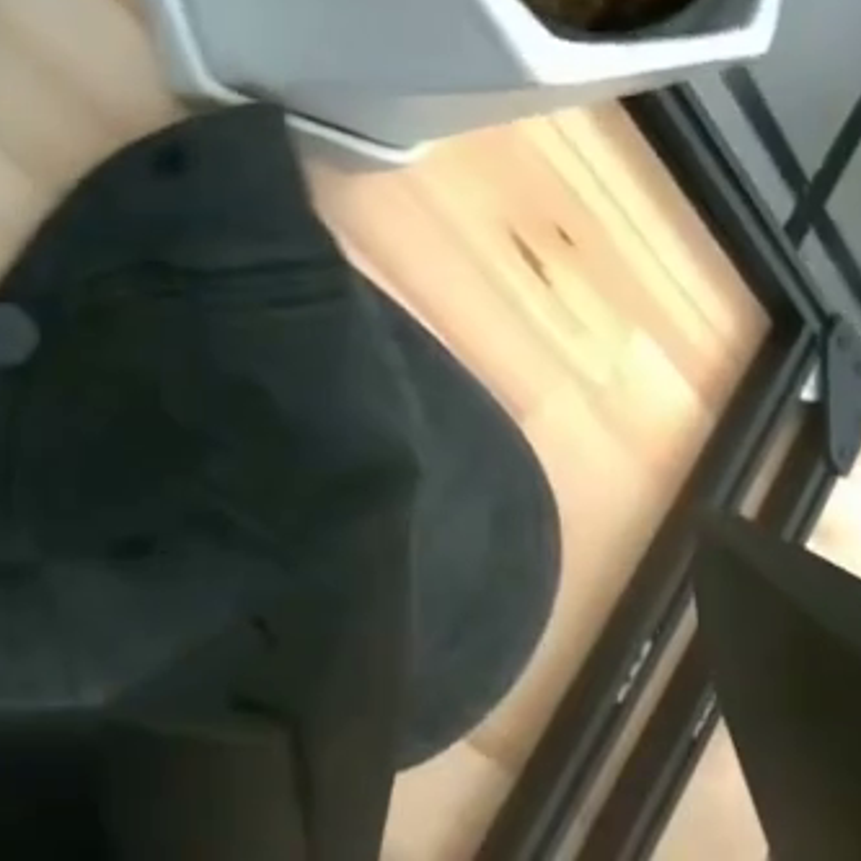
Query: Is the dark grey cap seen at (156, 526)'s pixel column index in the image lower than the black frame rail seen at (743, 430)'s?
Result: yes
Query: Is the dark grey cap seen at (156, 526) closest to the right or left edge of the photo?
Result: left
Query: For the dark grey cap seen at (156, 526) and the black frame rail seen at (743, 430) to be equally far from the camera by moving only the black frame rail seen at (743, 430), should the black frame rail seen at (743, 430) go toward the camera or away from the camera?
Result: toward the camera
